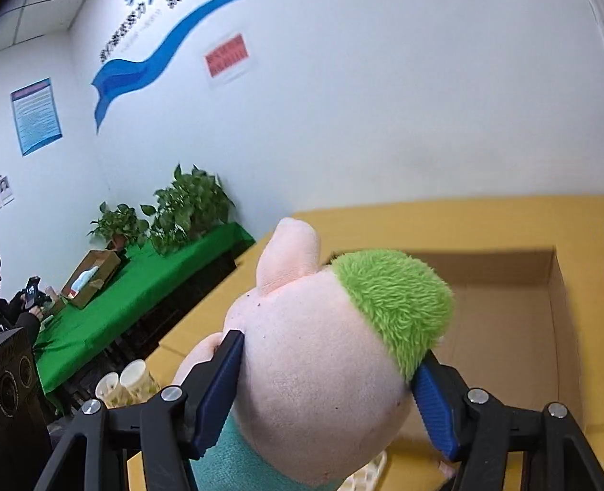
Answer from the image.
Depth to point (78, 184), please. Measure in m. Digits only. 1.830
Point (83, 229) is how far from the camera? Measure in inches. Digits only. 74.3
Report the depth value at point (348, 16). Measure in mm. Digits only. 744
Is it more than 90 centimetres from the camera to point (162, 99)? Yes
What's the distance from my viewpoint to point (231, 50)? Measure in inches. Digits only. 39.3
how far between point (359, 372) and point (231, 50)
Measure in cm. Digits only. 128.6
